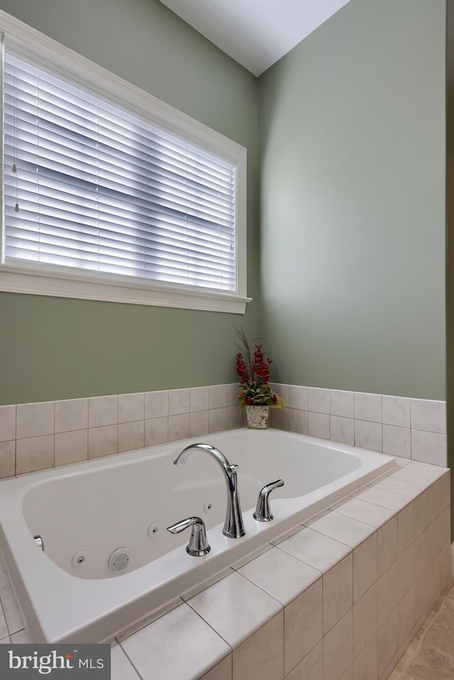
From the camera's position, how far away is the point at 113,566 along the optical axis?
1.44 m

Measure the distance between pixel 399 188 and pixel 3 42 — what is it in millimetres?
1870

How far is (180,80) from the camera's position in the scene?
2.12 m

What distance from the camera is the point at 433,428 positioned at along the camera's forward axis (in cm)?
171

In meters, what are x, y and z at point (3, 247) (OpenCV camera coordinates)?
(-0.93, -0.38, 1.51)

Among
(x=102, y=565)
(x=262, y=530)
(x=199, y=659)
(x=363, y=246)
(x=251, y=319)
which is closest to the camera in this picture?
(x=199, y=659)

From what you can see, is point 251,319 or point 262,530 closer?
point 262,530

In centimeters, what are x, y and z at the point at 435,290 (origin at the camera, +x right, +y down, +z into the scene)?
(97, -23, 169)

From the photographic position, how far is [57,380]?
64.4 inches

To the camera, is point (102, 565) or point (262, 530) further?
point (102, 565)

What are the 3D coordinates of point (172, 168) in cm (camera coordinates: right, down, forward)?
(-32, -100, 212)

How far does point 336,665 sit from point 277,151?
261cm

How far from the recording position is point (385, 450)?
187 centimetres

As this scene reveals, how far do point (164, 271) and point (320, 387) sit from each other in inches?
44.8

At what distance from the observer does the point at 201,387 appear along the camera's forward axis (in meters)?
2.21

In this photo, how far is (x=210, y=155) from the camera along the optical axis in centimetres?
231

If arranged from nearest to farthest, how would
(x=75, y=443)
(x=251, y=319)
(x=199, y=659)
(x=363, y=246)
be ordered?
(x=199, y=659), (x=75, y=443), (x=363, y=246), (x=251, y=319)

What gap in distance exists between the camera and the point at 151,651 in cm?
69

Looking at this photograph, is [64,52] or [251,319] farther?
[251,319]

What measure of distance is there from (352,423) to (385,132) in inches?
60.6

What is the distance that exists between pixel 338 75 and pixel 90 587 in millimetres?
2626

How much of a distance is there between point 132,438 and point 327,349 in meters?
1.20

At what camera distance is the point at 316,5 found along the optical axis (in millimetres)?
2055
